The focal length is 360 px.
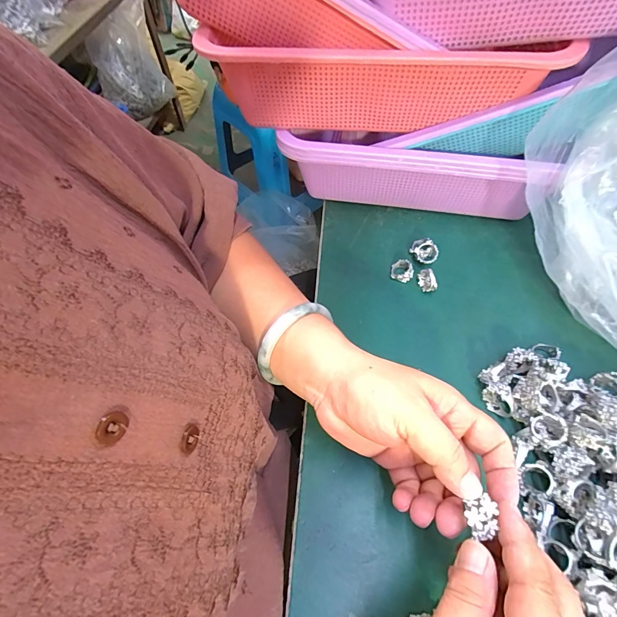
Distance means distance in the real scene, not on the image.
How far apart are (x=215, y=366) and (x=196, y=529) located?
0.244 feet

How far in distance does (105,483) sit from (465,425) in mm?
187

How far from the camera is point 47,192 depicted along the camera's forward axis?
0.15m

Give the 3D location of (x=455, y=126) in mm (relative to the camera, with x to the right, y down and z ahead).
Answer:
(128, -159, 313)

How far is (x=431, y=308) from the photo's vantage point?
347 millimetres

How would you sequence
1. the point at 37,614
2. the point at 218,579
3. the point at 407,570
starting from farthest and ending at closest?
the point at 407,570, the point at 218,579, the point at 37,614

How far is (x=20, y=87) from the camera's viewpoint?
15.5 centimetres

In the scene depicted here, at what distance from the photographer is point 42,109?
0.531 feet

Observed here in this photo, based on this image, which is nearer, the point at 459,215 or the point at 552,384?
the point at 552,384

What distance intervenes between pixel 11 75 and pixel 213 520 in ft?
0.71

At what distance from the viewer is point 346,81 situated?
0.29 m

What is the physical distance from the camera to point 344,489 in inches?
10.42

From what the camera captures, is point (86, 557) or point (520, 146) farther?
point (520, 146)

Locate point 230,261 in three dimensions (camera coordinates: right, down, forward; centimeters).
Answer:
(-6.1, -3.7, 28.3)

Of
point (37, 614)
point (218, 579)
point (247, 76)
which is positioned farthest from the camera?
point (247, 76)

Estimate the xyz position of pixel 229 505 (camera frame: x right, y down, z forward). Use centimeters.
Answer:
(-4.1, 10.2, 18.5)

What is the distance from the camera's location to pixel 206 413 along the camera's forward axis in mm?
179

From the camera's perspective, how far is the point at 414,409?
0.19 meters

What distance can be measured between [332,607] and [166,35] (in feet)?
9.49

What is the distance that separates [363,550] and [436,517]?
71 mm

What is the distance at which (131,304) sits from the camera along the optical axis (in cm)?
16.2

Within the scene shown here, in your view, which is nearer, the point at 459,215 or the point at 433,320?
the point at 433,320

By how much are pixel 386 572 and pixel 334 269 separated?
0.841 feet
